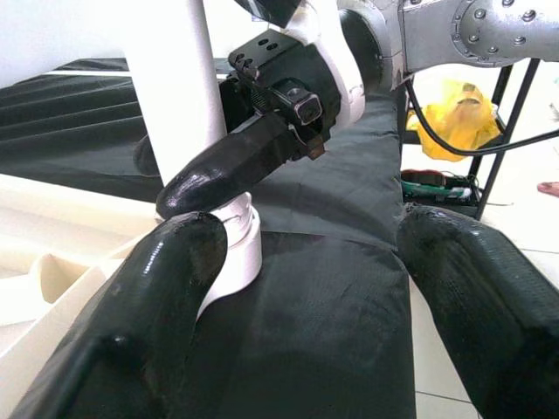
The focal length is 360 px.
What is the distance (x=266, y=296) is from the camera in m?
0.241

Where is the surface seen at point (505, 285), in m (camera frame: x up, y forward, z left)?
(-0.014, 0.061, -0.038)

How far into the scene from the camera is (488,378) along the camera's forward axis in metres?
0.064

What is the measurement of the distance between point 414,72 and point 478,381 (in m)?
0.184

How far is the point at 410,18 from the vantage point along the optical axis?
0.189m

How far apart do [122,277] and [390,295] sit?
0.197 metres

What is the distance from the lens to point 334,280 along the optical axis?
9.72 inches

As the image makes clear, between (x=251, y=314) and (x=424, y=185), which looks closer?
(x=251, y=314)

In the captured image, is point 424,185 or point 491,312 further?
point 424,185

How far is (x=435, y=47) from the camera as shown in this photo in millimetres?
195

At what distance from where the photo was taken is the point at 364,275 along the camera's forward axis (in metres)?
0.247

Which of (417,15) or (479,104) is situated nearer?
(417,15)

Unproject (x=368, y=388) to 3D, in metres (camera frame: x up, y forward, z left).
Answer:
(-0.093, 0.182, -0.042)

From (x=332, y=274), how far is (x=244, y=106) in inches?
5.07

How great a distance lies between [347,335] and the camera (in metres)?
0.209

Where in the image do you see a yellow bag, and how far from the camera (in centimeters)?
(454, 121), 84.4 centimeters

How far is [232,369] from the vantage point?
0.649 ft
